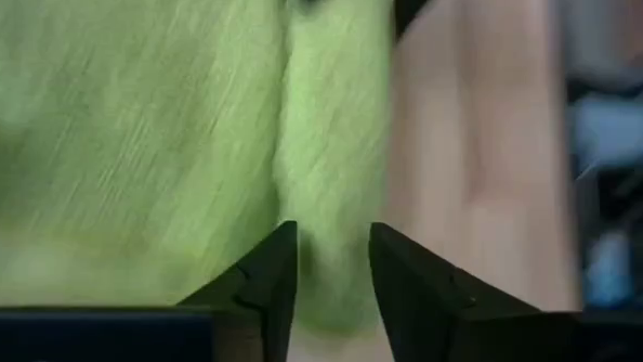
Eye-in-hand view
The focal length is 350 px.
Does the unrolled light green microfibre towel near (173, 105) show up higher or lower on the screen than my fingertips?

higher

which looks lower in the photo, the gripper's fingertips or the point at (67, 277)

the point at (67, 277)

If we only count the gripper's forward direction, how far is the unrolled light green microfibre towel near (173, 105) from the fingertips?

about 1.8 centimeters

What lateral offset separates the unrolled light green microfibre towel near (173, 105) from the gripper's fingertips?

left: 5.4 centimeters

